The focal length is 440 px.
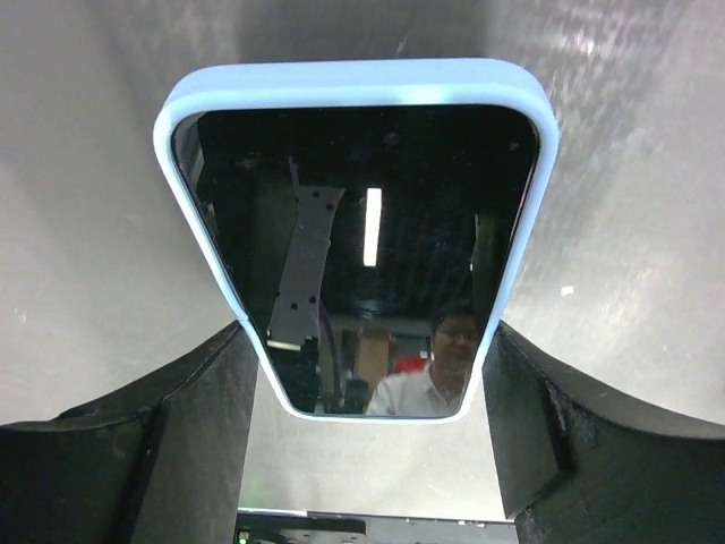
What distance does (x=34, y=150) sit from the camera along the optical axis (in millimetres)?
119

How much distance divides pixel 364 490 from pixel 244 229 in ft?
0.90

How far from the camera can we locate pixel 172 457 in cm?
8.1

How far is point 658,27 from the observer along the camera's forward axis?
91 millimetres

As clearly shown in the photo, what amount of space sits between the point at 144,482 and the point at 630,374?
19.1 centimetres

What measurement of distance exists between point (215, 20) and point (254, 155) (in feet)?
0.11

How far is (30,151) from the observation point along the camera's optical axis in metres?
0.12

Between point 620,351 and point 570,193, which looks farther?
point 620,351

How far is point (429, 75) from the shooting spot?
7.1cm

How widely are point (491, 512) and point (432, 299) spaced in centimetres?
30.3

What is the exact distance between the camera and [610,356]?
0.590 ft

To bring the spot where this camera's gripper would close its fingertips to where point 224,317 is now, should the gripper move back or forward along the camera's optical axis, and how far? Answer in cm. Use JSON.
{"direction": "forward", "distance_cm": 2.2}

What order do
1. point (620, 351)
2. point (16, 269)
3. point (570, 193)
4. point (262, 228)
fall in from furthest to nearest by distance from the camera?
1. point (620, 351)
2. point (16, 269)
3. point (570, 193)
4. point (262, 228)

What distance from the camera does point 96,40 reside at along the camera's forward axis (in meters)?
0.10

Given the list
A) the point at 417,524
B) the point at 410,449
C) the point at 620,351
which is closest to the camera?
the point at 620,351

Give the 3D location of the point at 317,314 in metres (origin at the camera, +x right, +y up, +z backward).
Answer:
(-0.014, -0.011, -0.122)

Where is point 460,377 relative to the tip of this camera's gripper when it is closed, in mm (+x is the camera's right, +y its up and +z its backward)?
(29, -15, 6)

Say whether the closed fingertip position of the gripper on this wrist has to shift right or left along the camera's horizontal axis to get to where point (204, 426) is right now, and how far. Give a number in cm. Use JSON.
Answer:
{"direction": "left", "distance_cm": 3.7}

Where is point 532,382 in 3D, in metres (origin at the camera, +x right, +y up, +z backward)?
(0.036, -0.024, -0.096)

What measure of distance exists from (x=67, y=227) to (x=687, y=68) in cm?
17.4

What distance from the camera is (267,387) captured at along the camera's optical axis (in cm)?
21.1

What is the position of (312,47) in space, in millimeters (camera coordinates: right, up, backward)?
(-12, 50, -97)

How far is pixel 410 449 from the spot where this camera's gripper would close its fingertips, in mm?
139

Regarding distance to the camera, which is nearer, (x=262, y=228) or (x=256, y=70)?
(x=256, y=70)

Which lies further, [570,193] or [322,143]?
[570,193]

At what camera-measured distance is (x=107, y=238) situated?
0.14 metres
